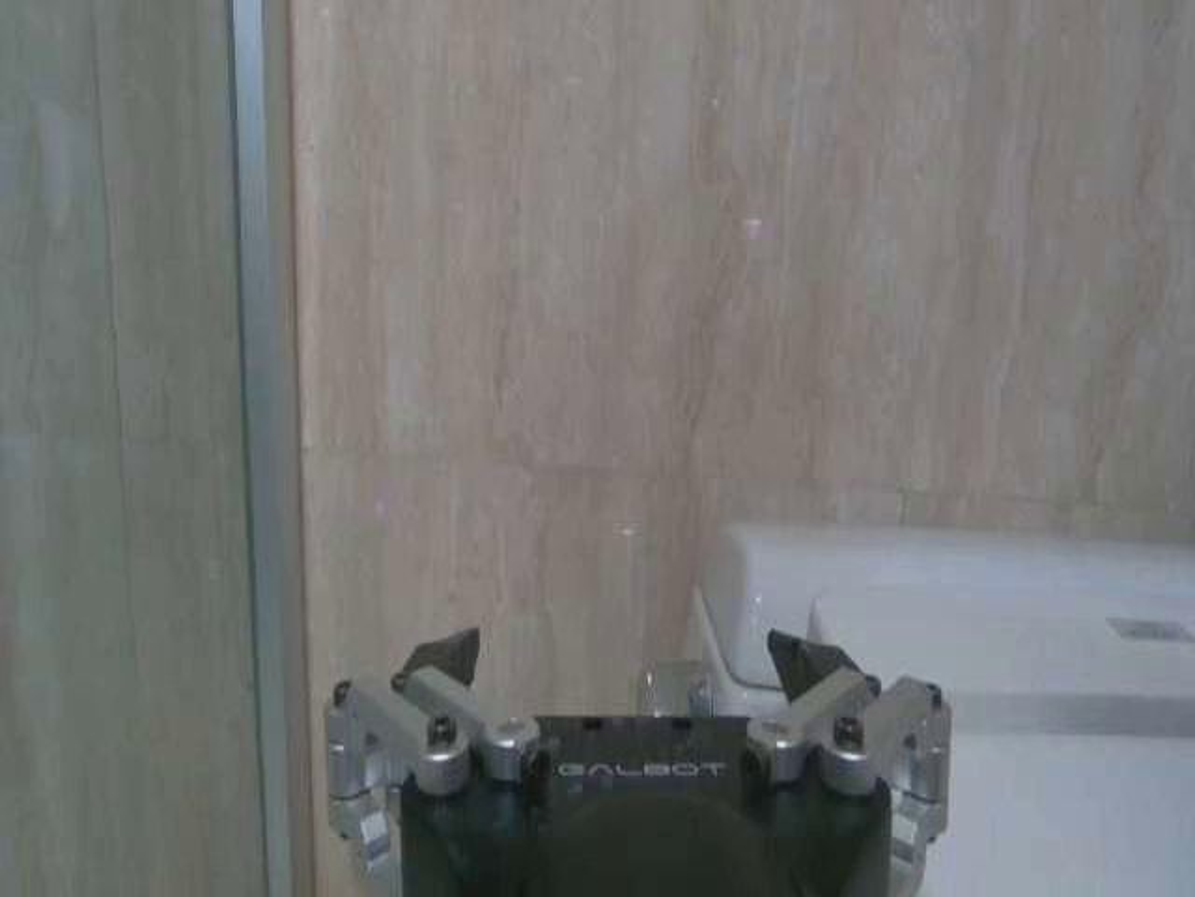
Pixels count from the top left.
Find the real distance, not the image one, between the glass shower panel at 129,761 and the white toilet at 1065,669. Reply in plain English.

Going straight from the glass shower panel at 129,761 to the white toilet at 1065,669 covers 0.767 m.

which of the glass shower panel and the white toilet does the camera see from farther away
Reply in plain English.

Of the glass shower panel and the white toilet, the one with the larger depth is the glass shower panel.

